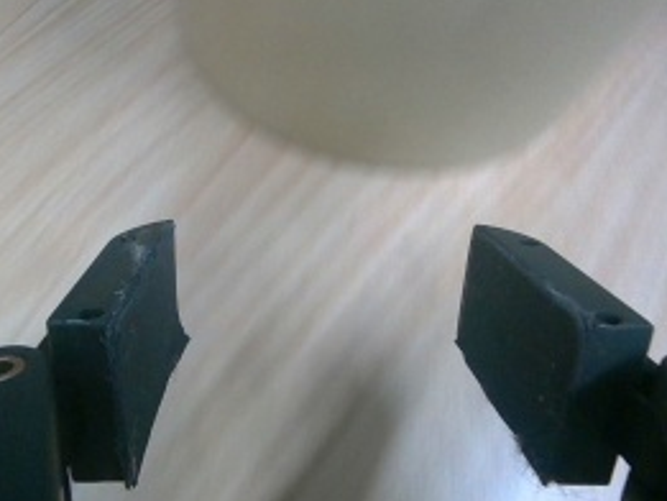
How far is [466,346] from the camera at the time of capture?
0.105 metres

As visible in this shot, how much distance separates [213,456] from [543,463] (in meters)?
0.066

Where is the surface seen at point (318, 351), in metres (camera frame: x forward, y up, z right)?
(0.131, -0.024, -0.004)

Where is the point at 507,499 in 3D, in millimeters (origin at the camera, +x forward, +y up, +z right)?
(121, -53, 36)

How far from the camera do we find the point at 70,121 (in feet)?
0.495

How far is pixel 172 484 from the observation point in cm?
11.3

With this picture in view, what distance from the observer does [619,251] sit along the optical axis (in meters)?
0.154

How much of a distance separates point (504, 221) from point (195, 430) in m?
0.096

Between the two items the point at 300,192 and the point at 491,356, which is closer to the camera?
the point at 491,356

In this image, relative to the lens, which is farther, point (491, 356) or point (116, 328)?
point (491, 356)

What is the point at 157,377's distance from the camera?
3.40 inches

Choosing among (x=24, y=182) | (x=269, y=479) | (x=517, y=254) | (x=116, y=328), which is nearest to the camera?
(x=116, y=328)

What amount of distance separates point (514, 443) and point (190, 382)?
0.073 metres

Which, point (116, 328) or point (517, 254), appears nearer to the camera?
point (116, 328)

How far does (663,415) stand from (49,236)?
0.130 m

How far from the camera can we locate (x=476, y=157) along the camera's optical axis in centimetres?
16.0

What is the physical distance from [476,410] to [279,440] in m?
0.045

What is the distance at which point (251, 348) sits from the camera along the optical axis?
0.422 feet

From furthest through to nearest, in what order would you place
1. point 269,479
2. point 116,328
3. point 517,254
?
point 269,479, point 517,254, point 116,328

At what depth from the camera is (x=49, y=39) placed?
0.538ft

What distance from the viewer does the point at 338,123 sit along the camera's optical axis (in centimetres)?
15.2

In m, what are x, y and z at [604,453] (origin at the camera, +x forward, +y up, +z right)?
(0.081, -0.028, 0.037)

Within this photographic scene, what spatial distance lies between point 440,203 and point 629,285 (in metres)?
0.051
